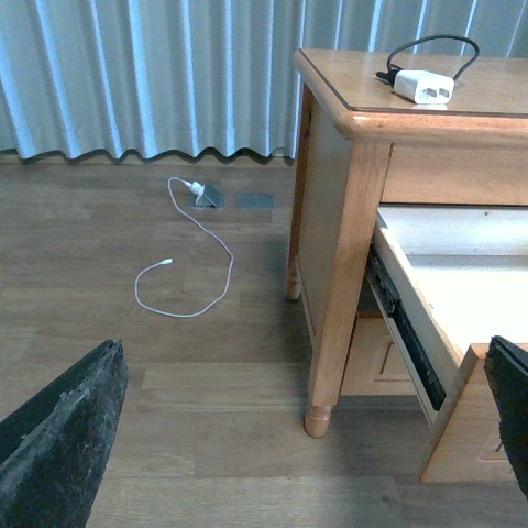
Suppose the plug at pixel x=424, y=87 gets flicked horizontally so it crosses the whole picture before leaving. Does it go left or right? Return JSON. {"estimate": "left"}
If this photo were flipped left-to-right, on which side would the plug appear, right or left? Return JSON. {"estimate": "left"}
